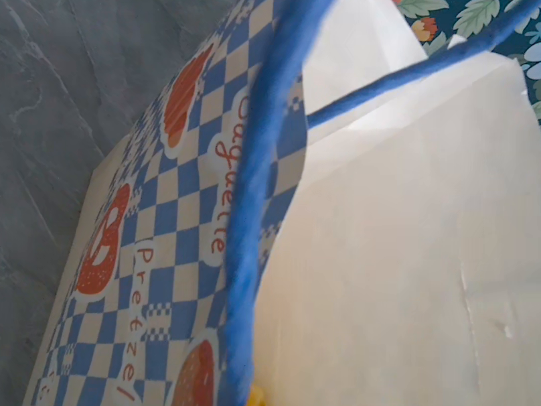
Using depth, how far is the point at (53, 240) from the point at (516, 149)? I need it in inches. 11.9 in
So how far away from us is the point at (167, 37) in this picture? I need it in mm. 463 mm
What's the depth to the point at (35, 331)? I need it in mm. 302 mm
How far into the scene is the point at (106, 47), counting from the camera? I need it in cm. 41.0 cm
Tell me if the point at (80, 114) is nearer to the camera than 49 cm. Yes
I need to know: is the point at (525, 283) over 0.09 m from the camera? Yes
